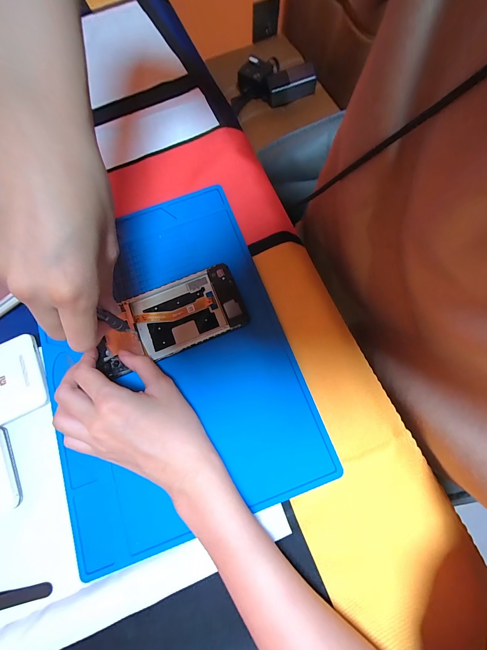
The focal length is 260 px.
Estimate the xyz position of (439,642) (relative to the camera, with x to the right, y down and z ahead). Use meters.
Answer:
(0.147, 0.237, 0.194)

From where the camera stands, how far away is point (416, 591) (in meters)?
0.197

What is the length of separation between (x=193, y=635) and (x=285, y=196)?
62.6cm

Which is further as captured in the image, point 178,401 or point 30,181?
point 178,401

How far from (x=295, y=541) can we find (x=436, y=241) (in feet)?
0.851

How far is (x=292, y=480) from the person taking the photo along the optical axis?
0.221 meters

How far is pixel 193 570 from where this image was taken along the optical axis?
0.205m

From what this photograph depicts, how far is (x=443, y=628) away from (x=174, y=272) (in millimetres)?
373

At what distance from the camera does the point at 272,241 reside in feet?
0.917

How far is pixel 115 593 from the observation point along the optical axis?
202mm

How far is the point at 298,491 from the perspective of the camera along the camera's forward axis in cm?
21.6

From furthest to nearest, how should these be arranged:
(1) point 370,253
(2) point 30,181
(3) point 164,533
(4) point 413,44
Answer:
(1) point 370,253 → (3) point 164,533 → (4) point 413,44 → (2) point 30,181

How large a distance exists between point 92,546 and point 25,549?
2.28 inches

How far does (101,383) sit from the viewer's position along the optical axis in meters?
0.195

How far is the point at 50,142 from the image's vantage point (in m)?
0.118

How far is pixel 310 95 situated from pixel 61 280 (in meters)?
0.911

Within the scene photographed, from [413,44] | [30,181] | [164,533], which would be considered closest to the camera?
[30,181]

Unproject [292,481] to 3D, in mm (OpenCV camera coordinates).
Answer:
(42, 133, 221)

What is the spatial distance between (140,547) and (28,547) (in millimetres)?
96

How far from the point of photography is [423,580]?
19.8 cm

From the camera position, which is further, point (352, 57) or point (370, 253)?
point (352, 57)

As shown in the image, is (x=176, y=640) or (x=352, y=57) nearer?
(x=176, y=640)

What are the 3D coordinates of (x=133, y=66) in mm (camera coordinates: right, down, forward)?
(-155, -362, 364)
